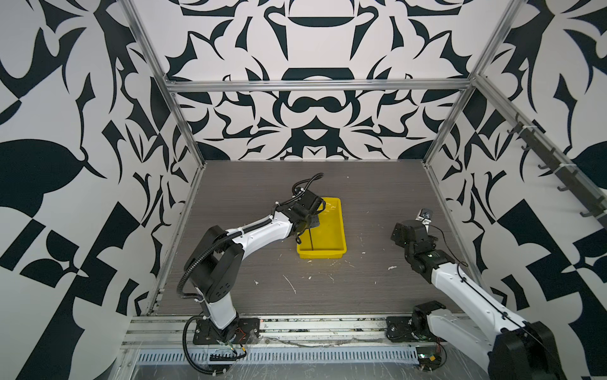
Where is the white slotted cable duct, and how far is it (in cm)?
(348, 354), 71.6 cm
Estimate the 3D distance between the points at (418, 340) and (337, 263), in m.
0.332
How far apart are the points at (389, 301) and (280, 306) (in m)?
0.372
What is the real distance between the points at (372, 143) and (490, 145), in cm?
48.0
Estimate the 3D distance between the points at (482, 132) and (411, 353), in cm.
81.5
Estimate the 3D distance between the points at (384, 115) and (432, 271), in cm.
73.0
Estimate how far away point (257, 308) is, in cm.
80.0
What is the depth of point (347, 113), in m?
1.079
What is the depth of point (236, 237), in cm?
49.9
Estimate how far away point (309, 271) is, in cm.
88.6
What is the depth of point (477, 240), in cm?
93.2
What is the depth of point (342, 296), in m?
0.824
